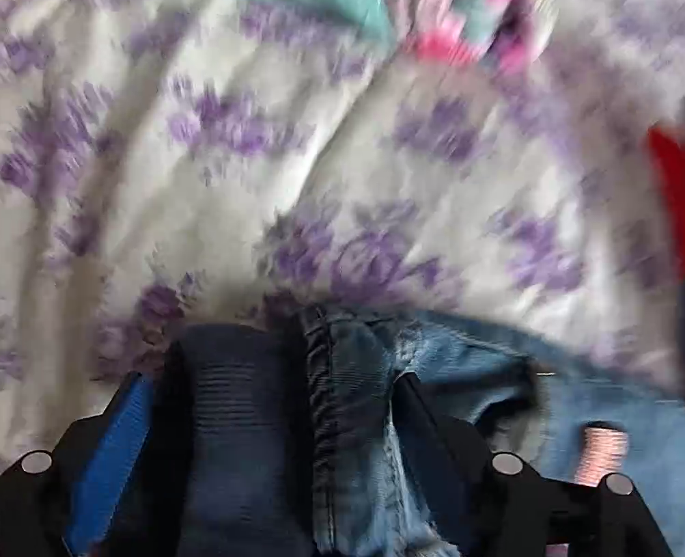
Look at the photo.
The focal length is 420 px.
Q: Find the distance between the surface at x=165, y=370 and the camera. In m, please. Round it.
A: 0.13
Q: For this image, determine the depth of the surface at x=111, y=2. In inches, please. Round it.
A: 8
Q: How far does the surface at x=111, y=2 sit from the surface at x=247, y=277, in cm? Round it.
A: 21
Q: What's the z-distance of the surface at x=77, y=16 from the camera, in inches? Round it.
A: 8
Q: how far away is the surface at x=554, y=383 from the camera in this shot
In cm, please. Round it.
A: 15
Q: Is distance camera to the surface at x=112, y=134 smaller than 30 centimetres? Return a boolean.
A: true
